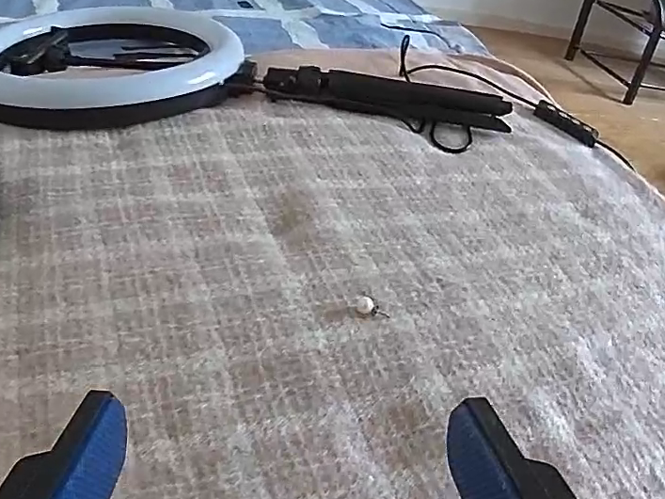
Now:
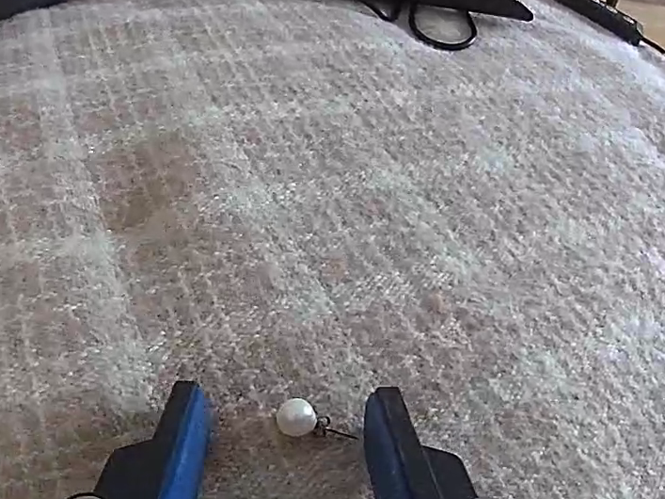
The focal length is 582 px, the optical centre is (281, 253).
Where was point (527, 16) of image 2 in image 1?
[507, 129]
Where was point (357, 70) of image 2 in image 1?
[396, 163]
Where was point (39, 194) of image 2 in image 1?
[236, 215]
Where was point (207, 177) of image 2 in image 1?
[319, 212]
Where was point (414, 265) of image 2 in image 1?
[418, 260]
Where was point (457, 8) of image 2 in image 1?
[462, 124]
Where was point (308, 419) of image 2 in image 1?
[368, 310]
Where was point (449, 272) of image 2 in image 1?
[435, 264]
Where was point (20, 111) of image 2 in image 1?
[214, 170]
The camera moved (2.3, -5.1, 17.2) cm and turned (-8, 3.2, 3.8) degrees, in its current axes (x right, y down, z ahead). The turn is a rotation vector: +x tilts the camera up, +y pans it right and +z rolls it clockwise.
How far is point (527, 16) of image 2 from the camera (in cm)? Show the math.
Match in image 1: (507, 129)
Lens distortion: too large to triangulate
Estimated depth ≈ 28.5 cm
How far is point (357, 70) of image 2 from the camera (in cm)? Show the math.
Match in image 1: (396, 163)
Lens distortion: too large to triangulate
Estimated depth ≈ 22.7 cm
